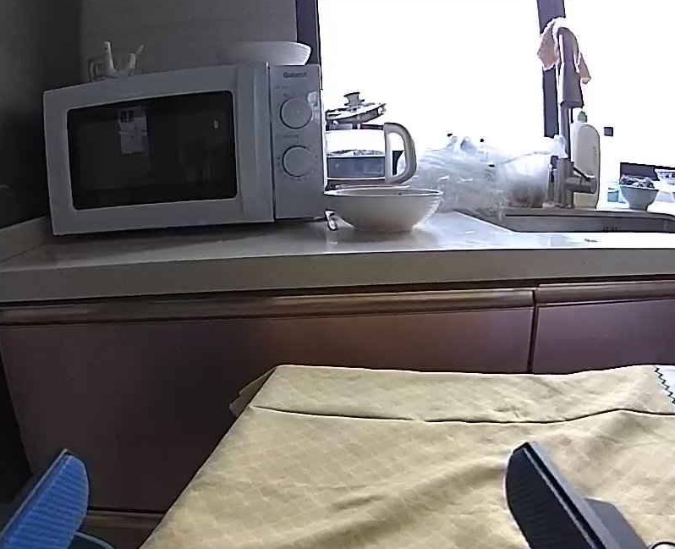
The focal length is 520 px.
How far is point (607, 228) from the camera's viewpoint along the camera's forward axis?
1.145 metres

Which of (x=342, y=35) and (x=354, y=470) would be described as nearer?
(x=354, y=470)

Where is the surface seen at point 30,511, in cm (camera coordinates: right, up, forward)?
(-5.6, -4.3, 7.7)

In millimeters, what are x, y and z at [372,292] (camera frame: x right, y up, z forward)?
(42, -21, 622)

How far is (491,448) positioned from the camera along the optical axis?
33.8 centimetres

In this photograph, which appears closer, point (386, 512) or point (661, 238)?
point (386, 512)

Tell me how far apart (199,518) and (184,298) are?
367 millimetres

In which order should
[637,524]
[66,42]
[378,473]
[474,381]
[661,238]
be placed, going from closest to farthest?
[637,524] → [378,473] → [474,381] → [661,238] → [66,42]

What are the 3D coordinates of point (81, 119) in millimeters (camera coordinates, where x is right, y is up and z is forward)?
(-401, 252, 731)

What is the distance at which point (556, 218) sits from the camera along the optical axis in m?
1.106

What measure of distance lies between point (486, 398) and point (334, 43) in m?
1.069

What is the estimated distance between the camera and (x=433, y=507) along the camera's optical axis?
0.275 metres

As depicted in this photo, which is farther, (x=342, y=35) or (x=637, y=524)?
(x=342, y=35)

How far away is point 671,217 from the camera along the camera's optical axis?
3.641 feet

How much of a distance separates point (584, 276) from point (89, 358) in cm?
65.5

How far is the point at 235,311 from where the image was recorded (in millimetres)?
604

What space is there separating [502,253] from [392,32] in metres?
0.846

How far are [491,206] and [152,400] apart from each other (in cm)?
78.7

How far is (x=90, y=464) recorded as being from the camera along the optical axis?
25.05 inches

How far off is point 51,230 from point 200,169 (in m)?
0.296

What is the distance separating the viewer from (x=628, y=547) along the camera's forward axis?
70 mm

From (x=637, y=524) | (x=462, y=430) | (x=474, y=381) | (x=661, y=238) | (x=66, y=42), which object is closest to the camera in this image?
(x=637, y=524)

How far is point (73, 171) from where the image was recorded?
0.748 m
